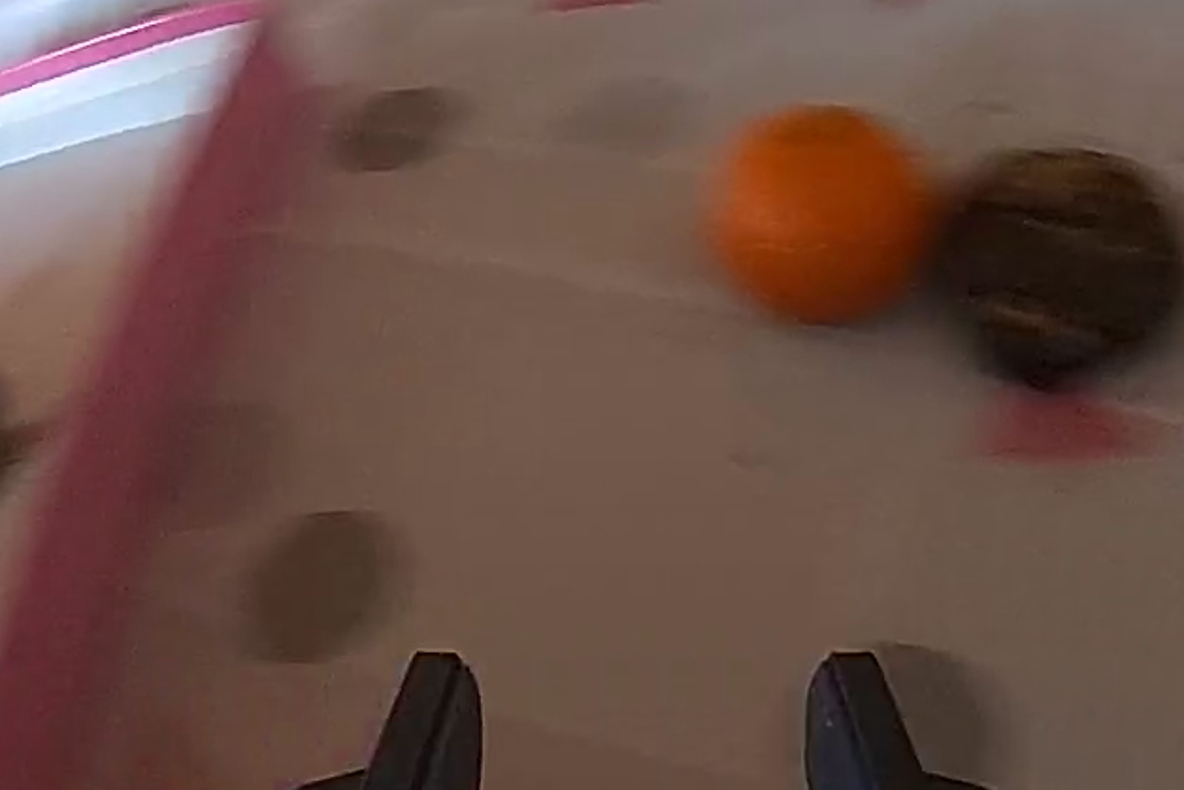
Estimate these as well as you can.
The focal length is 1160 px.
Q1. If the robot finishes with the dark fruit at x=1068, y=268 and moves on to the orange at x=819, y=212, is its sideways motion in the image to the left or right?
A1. Left.

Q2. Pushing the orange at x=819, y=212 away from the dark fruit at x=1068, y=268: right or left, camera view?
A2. Left.

